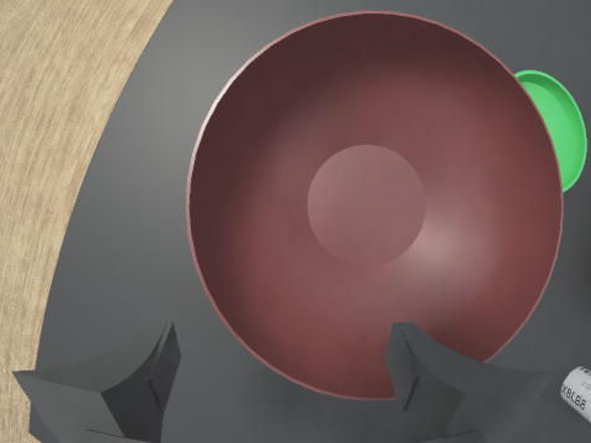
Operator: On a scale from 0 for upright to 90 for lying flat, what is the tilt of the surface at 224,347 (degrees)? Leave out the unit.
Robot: 90
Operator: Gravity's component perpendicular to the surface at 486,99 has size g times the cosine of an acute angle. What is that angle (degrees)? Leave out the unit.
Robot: 71
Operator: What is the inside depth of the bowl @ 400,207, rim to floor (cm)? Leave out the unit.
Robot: 7
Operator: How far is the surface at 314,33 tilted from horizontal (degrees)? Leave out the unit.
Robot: 86
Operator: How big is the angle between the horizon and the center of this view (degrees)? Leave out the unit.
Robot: 87
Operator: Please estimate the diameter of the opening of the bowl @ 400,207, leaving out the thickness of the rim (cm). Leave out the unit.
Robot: 16
